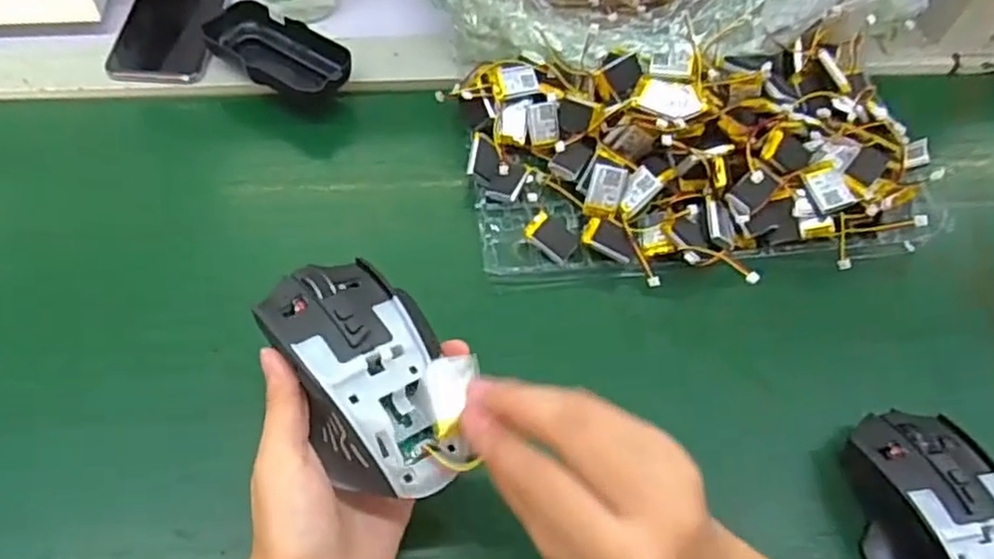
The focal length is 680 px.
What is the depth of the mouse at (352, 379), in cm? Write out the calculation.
Edges: (310, 264), (420, 500)
Actual span ≈ 11.0 cm
Span in pixels = sqrt((420 - 310)^2 + (500 - 264)^2) = 260 px
Depth = focal length * actual span / span in pixels = 680 * 11.0 / 260 = 28.8 cm
